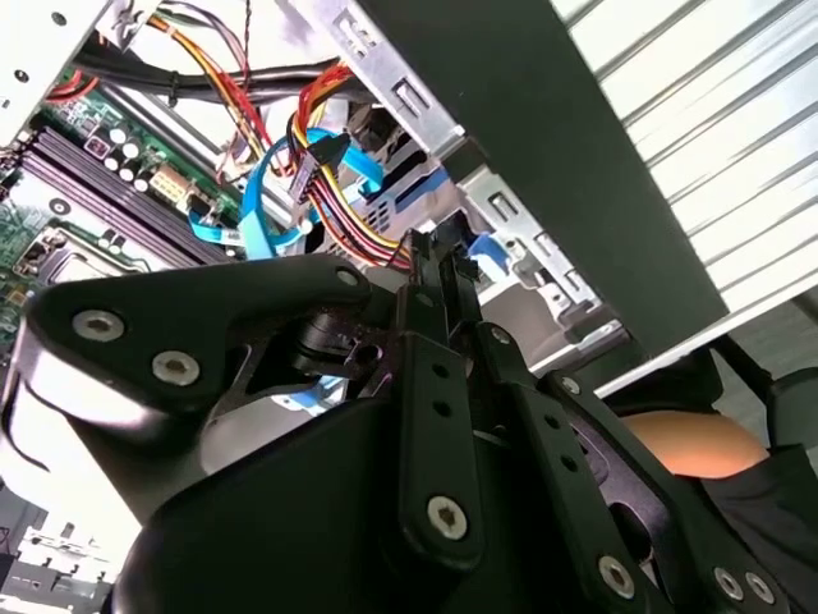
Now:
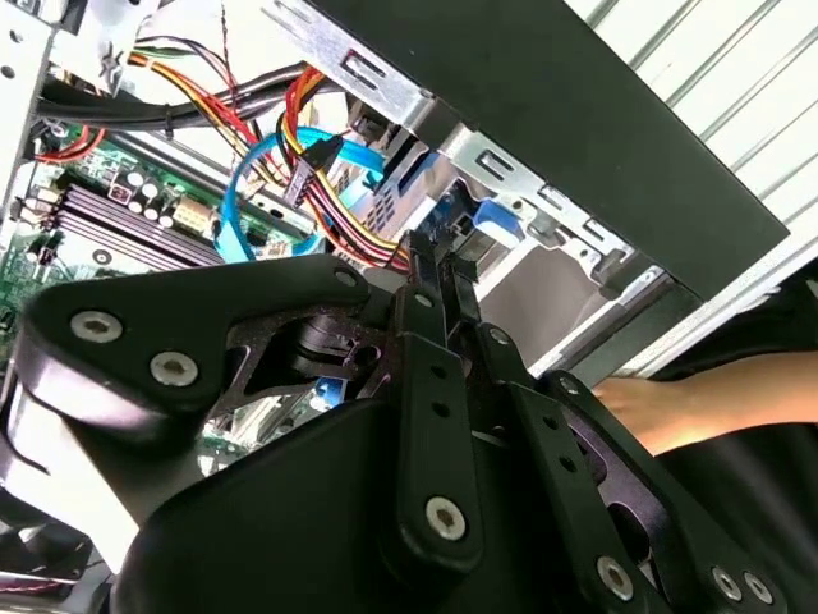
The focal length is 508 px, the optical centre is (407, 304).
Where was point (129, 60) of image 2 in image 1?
[149, 22]
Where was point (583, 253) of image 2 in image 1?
[555, 298]
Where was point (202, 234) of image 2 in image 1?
[176, 205]
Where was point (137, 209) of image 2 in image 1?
[112, 166]
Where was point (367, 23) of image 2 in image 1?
[427, 59]
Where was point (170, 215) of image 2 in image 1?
[146, 180]
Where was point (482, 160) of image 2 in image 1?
[493, 199]
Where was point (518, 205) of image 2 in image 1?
[511, 244]
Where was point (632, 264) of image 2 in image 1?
[597, 315]
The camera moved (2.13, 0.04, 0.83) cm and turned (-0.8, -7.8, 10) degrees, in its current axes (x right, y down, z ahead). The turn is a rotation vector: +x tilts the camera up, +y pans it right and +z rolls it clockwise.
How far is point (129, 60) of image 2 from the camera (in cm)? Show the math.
In image 1: (149, 22)
Lens distortion: small
Corrected for the turn = (149, 22) rotated by (0.8, 7.8, -10) degrees = (187, 71)
Shift in x = 187 - 129 = 58 px
Pixels from centre = 187 - 407 = -220 px
Depth = (focal length × move right - pixels from centre × move ahead) / shift = (508 × 2.13 - (-220) × 0.83) / 58 = (1082.04 - (-182.6)) / 58 = 1264.64 / 58 = 21.8 cm
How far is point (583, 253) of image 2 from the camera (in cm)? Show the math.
In image 1: (555, 298)
Lens distortion: small
Corrected for the turn = (555, 298) rotated by (0.8, 7.8, -10) degrees = (629, 257)
Shift in x = 629 - 583 = 46 px
Pixels from centre = 629 - 407 = 222 px
Depth = (focal length × move right - pixels from centre × move ahead) / shift = (508 × 2.13 - 222 × 0.83) / 46 = (1082.04 - 184.26) / 46 = 897.78 / 46 = 19.5 cm
